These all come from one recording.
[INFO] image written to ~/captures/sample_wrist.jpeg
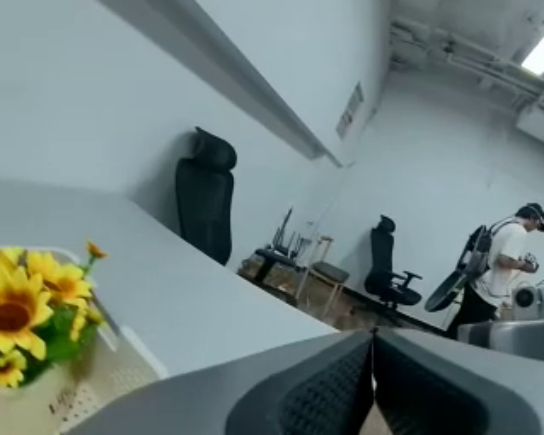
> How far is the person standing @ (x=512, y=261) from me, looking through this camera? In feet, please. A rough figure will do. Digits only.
4
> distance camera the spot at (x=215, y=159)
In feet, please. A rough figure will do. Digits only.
4
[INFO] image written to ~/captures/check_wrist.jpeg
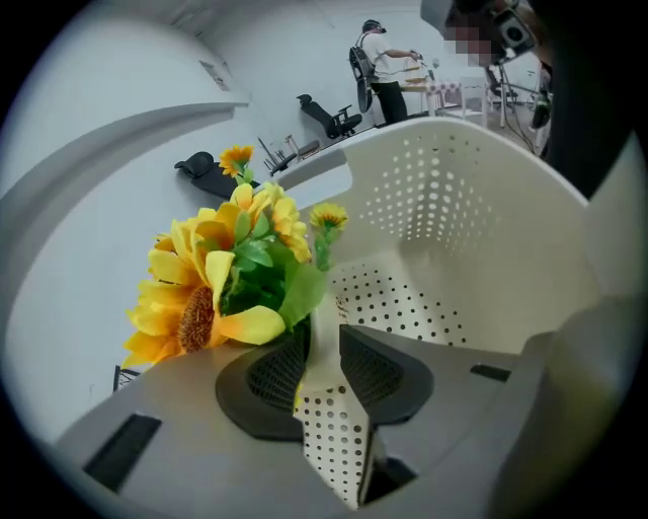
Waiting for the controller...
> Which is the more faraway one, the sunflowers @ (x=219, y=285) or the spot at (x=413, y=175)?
spot at (x=413, y=175)
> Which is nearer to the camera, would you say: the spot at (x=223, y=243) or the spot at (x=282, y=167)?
spot at (x=223, y=243)
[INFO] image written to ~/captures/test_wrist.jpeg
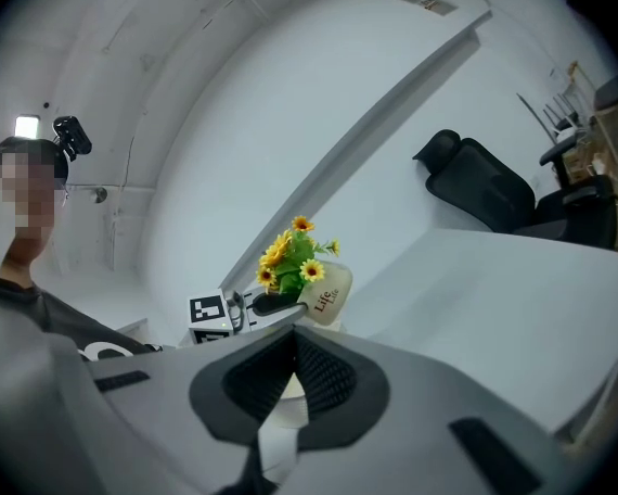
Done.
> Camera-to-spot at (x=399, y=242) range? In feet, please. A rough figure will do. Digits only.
3
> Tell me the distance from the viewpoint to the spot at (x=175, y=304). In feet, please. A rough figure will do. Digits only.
5
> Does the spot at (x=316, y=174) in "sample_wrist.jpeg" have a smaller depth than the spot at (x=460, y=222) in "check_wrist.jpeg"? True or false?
false
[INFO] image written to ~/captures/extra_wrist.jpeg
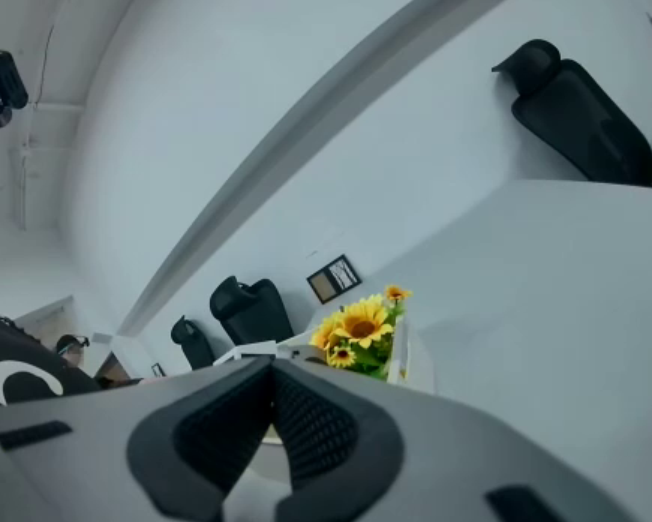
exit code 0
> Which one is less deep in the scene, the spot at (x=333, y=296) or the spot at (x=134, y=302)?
spot at (x=333, y=296)
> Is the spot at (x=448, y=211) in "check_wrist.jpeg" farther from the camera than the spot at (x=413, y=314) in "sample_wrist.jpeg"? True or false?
false
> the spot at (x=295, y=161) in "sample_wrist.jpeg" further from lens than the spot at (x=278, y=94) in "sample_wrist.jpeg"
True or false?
true
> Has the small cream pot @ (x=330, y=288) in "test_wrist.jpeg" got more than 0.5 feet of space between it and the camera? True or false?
true
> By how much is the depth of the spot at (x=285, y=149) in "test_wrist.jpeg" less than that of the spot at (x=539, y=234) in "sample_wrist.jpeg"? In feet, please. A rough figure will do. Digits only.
3
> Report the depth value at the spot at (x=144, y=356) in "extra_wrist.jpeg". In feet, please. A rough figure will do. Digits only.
5
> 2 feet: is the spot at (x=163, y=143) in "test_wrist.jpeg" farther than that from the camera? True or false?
true
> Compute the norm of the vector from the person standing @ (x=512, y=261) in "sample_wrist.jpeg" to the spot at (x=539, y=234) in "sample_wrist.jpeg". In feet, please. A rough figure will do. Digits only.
5
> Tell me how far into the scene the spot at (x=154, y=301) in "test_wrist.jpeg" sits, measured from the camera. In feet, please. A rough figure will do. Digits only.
6
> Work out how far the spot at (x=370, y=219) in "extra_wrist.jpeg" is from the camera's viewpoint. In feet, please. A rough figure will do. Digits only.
3
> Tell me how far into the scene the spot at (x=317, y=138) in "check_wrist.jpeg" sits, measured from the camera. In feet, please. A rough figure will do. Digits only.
7
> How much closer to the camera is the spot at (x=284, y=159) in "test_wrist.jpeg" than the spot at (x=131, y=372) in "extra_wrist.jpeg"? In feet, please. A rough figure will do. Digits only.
3
